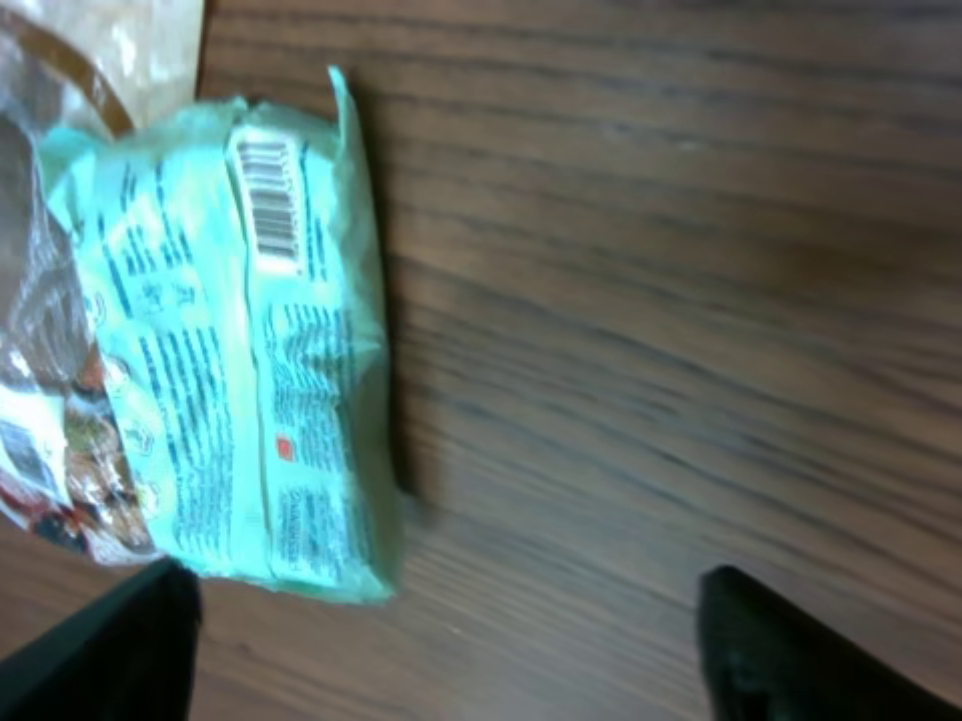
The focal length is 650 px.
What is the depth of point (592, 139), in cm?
12.4
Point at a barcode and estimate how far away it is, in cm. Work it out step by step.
Location: (265, 159)
Edges: (264, 141), (274, 257)
Apparent size = sqrt((274 - 264)^2 + (257 - 141)^2) = 116 px
True size ≈ 2.3 cm
Depth = focal length * true size / apparent size = 650 * 2.3 / 116 = 12.9 cm
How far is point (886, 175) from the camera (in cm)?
10.9
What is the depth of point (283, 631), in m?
0.23
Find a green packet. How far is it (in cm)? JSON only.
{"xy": [213, 211], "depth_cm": 13.5}
